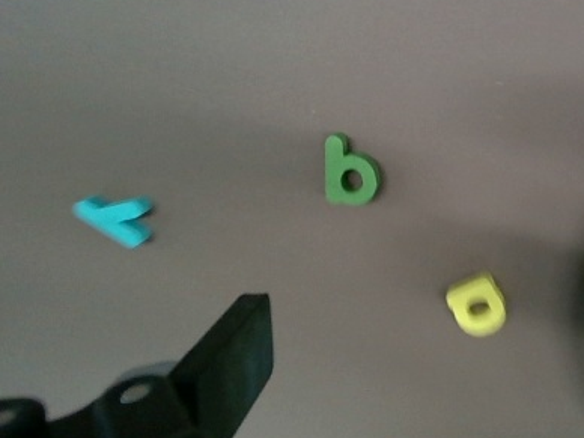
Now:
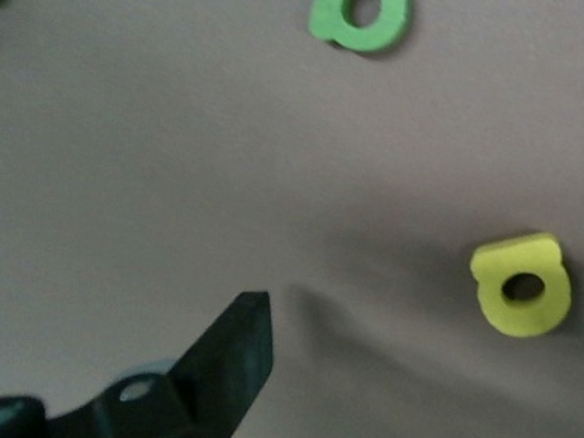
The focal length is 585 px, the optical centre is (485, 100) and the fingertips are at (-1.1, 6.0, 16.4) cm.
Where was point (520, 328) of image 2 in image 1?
[480, 332]
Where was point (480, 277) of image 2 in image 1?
[453, 307]
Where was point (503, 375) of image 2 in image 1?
[478, 356]
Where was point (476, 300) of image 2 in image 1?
[454, 319]
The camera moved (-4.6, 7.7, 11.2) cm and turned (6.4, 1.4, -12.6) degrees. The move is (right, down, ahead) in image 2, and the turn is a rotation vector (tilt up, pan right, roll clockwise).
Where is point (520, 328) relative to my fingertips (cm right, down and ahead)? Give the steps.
In image 1: (480, 332)
Lens distortion: small
With the camera's turn undone = (480, 332) rotated by (-6.4, -1.4, 12.6) degrees = (404, 403)
Parallax in x = 404 - 520 = -116 px
Pixels from centre = 404 - 485 = -81 px
Depth = (focal length * move right - pixels from centre * move ahead) / parallax = (585 * (-4.6) - (-81) * 11.2) / (-116) = (-2691 - (-907.2)) / (-116) = -1783.8 / (-116) = 15.4 cm
Right of the camera = (x - centre x) * depth / focal length = (520 - 485) * 15.4 / 585 = 0.9 cm
Down from the camera = (y - centre y) * depth / focal length = (328 - 100) * 15.4 / 585 = 6.0 cm
Offset = (right, down, depth) - fingertips = (0.9, 6.0, 15.4) - (-1.1, 6.0, 16.4) = (2.0, 0.0, -1.0) cm
Between the fingers? yes
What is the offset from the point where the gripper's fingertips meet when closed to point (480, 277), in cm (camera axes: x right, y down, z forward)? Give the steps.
In image 1: (453, 307)
Lens distortion: small
With the camera's turn undone = (453, 307) rotated by (-6.4, -1.4, 12.6) degrees = (383, 370)
Parallax in x = 383 - 480 = -97 px
Pixels from centre = 383 - 485 = -102 px
Depth = (focal length * move right - pixels from centre * move ahead) / parallax = (585 * (-4.6) - (-102) * 11.2) / (-97) = (-2691 - (-1142.4)) / (-97) = -1548.6 / (-97) = 16.0 cm
Right of the camera = (x - centre x) * depth / focal length = (480 - 485) * 16.0 / 585 = -0.1 cm
Down from the camera = (y - centre y) * depth / focal length = (277 - 100) * 16.0 / 585 = 4.8 cm
Offset = (right, down, depth) - fingertips = (-0.1, 4.8, 16.0) - (-1.1, 6.0, 16.4) = (1.0, -1.2, -0.4) cm
Between the fingers? maybe
